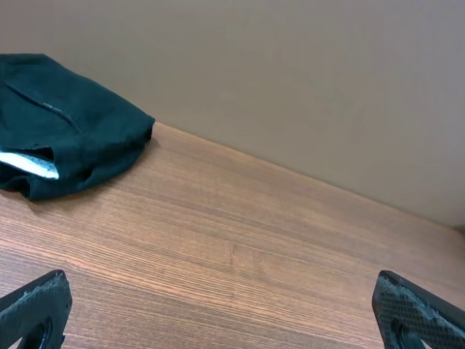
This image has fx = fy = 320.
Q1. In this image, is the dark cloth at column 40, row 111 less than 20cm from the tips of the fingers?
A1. no

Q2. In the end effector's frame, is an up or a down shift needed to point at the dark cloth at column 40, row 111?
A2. down

